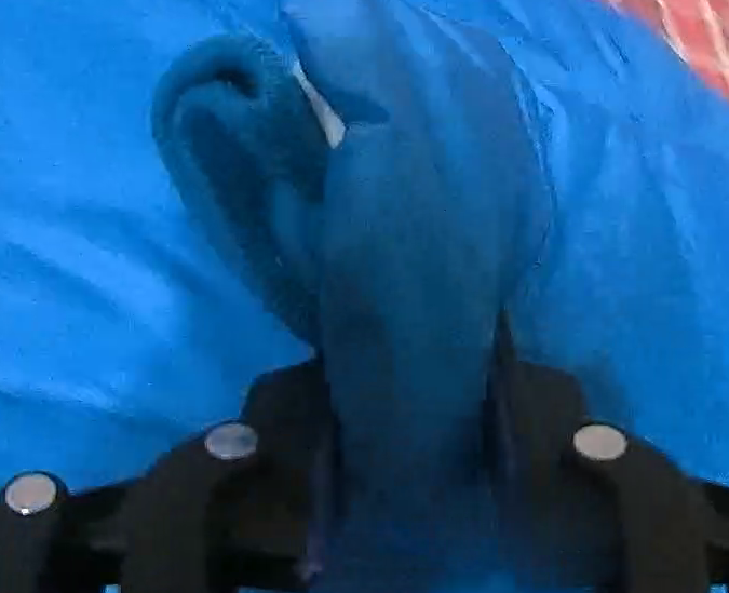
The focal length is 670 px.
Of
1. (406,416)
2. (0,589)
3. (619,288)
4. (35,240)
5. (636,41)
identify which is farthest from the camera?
(636,41)

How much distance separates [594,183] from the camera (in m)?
0.21

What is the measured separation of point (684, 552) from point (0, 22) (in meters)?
0.22

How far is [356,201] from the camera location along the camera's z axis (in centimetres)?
9.1

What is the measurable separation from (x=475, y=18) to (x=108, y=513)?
0.807 feet

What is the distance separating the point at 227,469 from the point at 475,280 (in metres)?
0.05

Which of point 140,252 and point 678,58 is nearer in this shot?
point 140,252

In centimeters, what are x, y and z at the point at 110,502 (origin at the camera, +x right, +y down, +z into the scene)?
(-3.3, 2.8, 8.1)

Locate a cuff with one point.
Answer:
(238, 121)

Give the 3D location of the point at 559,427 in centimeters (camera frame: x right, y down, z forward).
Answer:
(2.6, 1.9, 8.7)

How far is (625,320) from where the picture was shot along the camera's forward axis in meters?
0.19

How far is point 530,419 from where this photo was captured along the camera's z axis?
0.09 meters

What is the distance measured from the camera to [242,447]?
0.274ft

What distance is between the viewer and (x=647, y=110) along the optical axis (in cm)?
27.6

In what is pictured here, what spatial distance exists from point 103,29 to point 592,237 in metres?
0.17

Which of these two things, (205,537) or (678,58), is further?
(678,58)

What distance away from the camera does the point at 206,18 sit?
212 millimetres

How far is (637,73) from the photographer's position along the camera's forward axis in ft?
0.93
